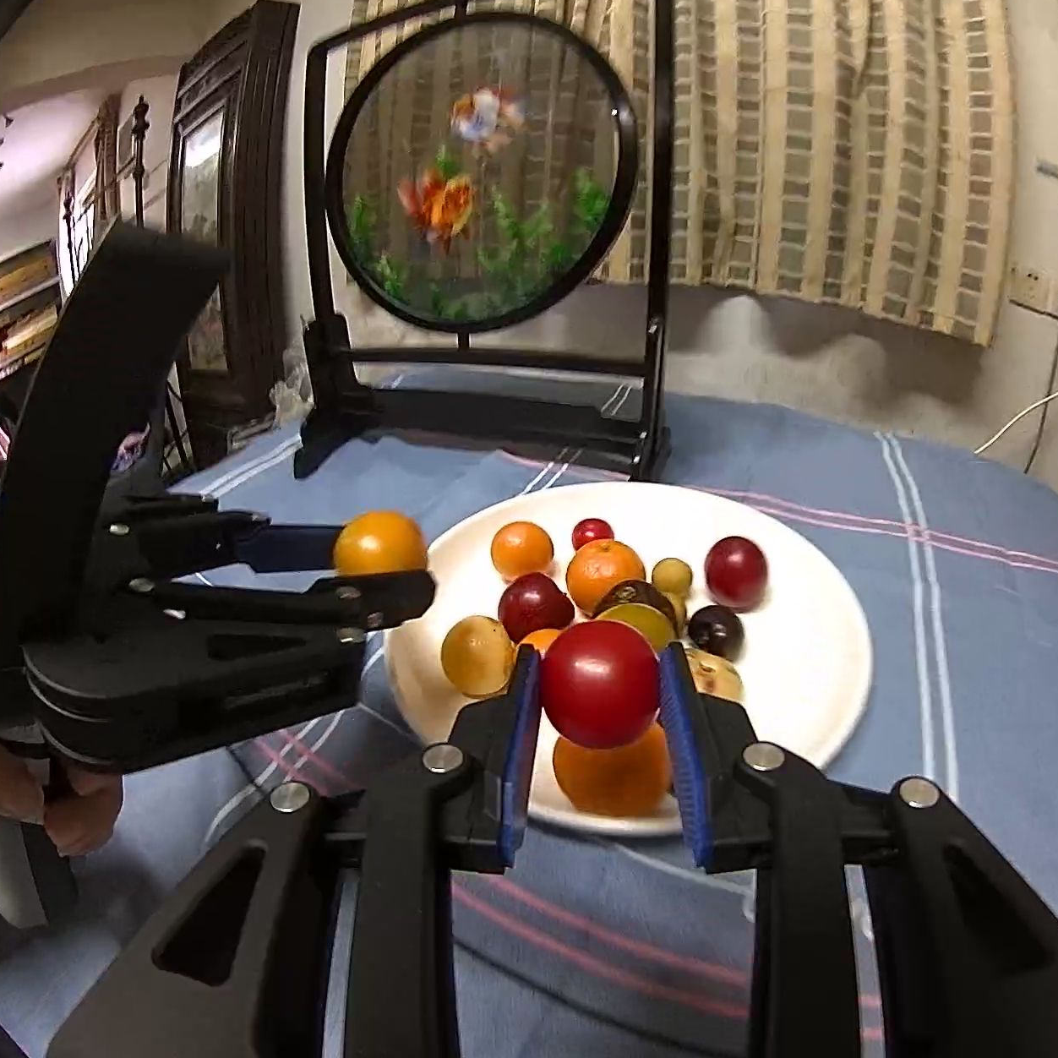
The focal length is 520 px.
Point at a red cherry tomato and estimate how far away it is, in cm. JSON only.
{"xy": [599, 672], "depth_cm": 11.6}
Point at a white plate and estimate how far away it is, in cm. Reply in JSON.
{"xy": [805, 664], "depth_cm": 25.6}
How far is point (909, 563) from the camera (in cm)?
31.9
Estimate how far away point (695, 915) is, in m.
0.158
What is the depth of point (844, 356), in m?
0.896
